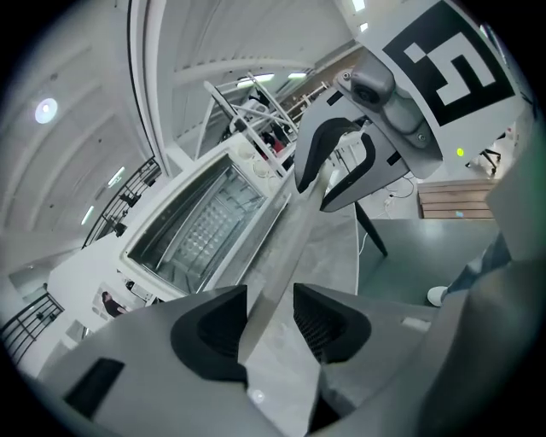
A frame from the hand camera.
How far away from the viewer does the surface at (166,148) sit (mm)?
Roughly 2027mm
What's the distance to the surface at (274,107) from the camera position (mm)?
Roughly 1163mm
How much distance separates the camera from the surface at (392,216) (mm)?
Roughly 1097mm
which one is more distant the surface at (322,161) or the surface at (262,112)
The surface at (262,112)
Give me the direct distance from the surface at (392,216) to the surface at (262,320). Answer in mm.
Roughly 1643mm
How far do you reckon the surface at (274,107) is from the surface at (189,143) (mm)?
Roughly 2744mm
